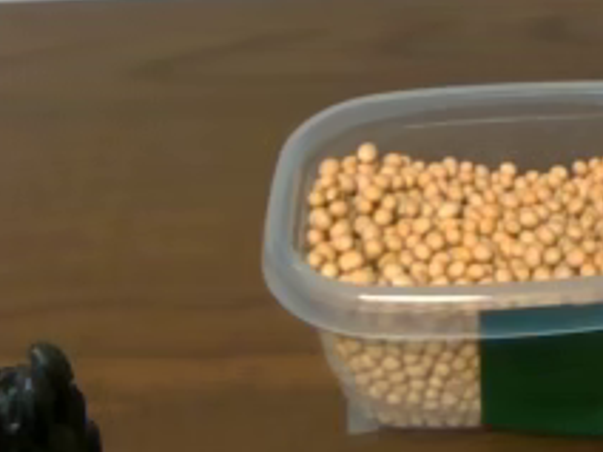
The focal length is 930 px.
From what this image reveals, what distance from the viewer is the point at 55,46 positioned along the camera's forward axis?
0.582 m

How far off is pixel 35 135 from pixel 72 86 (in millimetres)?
49

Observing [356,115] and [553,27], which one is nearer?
[356,115]

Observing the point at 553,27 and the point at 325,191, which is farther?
the point at 553,27

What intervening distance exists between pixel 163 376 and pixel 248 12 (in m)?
0.301

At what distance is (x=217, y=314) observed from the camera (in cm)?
37.7

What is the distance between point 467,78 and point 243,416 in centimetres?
24.2

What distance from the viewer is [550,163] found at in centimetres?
34.3

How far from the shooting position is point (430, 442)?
312 mm

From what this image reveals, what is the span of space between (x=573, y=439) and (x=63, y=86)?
35.3 centimetres

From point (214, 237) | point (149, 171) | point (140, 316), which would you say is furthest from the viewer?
point (149, 171)

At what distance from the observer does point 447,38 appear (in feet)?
1.758

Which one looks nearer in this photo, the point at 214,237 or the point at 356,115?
the point at 356,115

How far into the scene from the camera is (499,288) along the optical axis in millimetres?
256

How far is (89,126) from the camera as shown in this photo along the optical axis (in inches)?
19.82

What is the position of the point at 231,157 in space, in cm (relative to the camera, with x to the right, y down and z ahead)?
(-3.1, -3.3, 46.2)

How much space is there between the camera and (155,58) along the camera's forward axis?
1.830 feet

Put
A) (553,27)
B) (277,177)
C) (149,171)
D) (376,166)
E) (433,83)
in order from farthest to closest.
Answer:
(553,27) → (433,83) → (149,171) → (376,166) → (277,177)

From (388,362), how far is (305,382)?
6.3 cm

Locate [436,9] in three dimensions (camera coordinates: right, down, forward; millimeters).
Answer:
(84, -135, 570)

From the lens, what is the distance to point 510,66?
50.3 cm

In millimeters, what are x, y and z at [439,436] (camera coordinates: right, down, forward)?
(46, 69, 314)

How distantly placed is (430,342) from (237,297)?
0.126m
